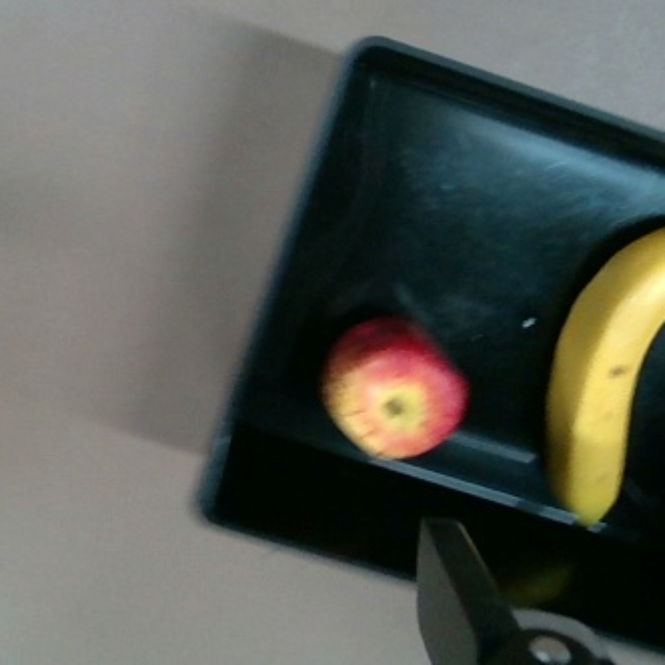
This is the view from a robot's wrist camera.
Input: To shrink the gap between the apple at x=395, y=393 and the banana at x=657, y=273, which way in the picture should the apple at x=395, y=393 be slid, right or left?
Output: right
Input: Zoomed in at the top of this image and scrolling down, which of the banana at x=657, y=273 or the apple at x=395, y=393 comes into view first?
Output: the banana
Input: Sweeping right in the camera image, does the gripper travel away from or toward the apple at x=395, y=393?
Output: toward
